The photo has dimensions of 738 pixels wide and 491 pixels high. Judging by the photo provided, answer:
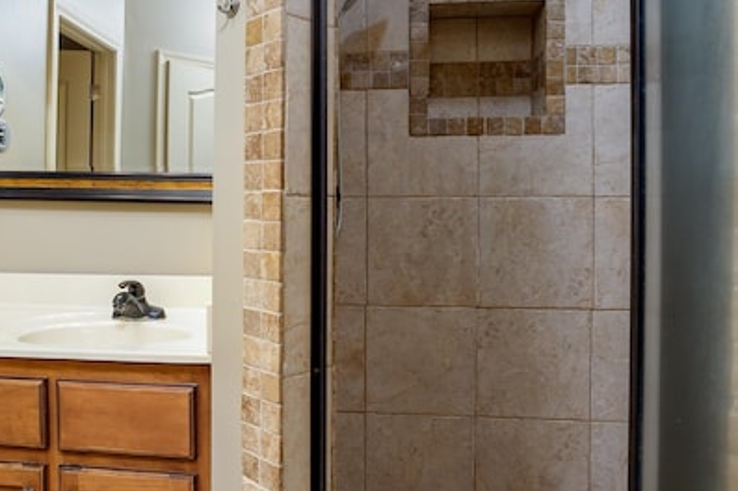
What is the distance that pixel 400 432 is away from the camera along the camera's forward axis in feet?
6.26

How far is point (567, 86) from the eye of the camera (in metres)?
1.86

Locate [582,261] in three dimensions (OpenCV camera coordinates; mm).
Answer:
(635, 46, 1898)

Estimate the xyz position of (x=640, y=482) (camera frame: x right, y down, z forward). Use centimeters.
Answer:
(37, 33, 88)

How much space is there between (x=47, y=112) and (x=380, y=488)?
1.60m

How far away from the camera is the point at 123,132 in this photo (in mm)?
1744

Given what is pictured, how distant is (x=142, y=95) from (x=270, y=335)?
42.7 inches

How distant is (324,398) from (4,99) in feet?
4.92

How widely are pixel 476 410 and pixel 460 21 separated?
124 cm

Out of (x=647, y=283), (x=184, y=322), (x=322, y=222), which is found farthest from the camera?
(x=184, y=322)

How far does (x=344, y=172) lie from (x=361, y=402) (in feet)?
2.43

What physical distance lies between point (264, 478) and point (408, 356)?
3.06 feet

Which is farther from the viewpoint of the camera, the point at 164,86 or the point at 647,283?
the point at 164,86

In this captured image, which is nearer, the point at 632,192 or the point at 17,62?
the point at 632,192

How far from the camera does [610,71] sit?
6.09ft

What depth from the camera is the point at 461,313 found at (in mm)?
1906

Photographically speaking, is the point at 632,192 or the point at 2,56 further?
the point at 2,56

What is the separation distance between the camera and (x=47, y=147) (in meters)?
1.75

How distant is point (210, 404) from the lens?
1244 millimetres

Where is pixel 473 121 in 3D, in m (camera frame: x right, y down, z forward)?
(0.31, -0.39, 1.88)

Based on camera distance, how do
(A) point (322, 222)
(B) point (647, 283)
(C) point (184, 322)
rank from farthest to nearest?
(C) point (184, 322) > (A) point (322, 222) > (B) point (647, 283)

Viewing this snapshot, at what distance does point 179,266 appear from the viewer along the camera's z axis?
1783mm

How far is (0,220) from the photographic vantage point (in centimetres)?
178
